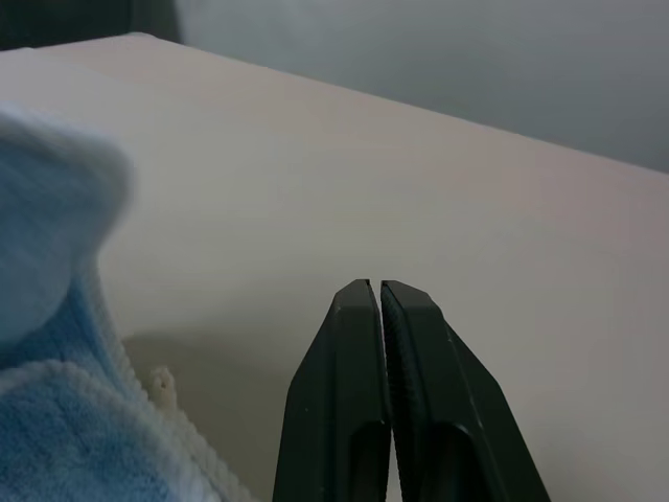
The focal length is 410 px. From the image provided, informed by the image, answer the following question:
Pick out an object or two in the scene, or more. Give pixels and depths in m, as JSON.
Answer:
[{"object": "towel", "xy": [52, 419], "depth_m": 0.118}]

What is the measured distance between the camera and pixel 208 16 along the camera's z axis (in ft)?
2.851

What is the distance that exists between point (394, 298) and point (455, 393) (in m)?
0.024

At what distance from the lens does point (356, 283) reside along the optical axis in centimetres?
8.7

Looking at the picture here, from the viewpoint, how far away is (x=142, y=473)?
0.352 ft

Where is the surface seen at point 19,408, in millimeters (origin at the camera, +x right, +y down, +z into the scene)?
(-90, 46, 118)

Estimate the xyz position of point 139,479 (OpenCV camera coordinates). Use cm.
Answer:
(-4.9, 6.0, 10.6)

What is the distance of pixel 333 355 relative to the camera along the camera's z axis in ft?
0.222

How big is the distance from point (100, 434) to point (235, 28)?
0.915 m

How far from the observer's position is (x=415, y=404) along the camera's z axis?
0.062 m

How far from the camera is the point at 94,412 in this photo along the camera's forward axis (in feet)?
0.391

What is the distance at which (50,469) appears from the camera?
0.110 m

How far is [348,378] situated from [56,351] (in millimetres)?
113

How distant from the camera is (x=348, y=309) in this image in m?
0.076

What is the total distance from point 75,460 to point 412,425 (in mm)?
99
